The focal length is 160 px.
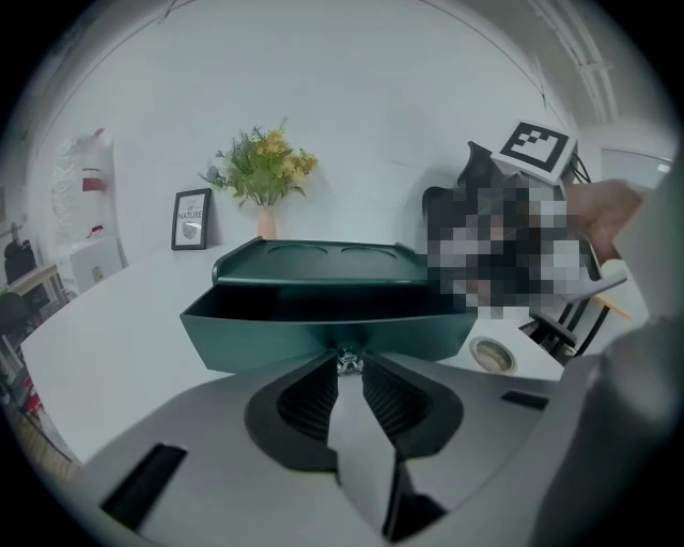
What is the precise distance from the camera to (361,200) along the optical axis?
51.6cm

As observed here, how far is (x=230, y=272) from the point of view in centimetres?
13.3

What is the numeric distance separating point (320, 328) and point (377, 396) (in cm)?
5.8

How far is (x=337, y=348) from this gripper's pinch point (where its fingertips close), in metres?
0.014

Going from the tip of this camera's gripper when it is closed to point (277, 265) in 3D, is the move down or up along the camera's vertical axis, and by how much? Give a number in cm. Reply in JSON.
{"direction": "up", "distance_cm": 5.8}

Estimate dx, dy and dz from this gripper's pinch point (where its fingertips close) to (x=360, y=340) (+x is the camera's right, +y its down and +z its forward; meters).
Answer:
(0.004, -0.002, 0.002)

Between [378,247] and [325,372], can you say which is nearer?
[325,372]

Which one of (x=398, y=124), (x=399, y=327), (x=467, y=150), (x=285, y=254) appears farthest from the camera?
(x=467, y=150)

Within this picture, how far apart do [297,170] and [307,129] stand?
19.9 centimetres

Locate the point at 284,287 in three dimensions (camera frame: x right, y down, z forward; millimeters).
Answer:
(-53, 16, 137)

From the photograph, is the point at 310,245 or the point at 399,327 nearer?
the point at 399,327

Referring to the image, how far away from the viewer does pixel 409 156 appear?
1.572 feet

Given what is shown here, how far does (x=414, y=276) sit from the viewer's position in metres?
0.164

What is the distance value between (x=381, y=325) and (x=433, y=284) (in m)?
0.087

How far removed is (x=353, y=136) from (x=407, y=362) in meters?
0.601

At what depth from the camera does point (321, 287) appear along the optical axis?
0.143 metres

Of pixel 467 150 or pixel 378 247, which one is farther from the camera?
pixel 467 150

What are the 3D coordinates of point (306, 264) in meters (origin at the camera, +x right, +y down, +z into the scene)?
(-0.041, -0.006, 0.169)

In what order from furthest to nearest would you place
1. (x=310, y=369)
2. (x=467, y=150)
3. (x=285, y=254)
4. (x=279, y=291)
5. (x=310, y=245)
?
1. (x=467, y=150)
2. (x=310, y=245)
3. (x=285, y=254)
4. (x=279, y=291)
5. (x=310, y=369)

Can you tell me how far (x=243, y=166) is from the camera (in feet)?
0.943

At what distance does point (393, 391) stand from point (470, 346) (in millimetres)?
163

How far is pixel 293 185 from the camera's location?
0.383 meters

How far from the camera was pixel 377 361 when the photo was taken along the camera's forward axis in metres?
0.086

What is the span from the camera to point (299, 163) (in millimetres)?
357

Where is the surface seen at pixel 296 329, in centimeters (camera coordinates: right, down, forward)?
(-3.3, 4.0, 10.3)

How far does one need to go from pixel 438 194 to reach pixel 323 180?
39.7 centimetres

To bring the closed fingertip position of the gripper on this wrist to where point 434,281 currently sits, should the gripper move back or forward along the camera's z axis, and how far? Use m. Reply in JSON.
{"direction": "forward", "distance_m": 0.048}
